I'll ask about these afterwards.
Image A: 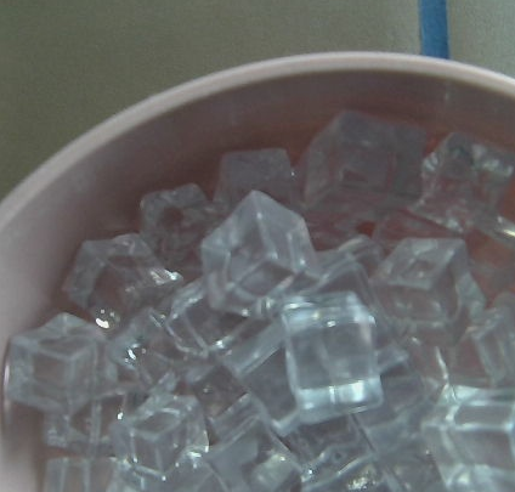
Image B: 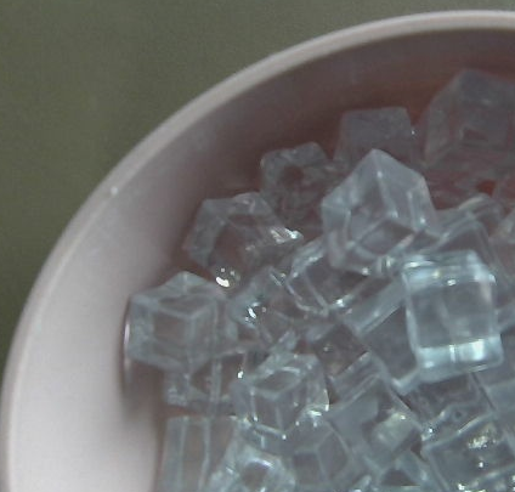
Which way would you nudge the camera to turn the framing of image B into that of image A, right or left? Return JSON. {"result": "right"}
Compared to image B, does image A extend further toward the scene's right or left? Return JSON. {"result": "right"}
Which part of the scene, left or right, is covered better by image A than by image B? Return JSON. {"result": "right"}
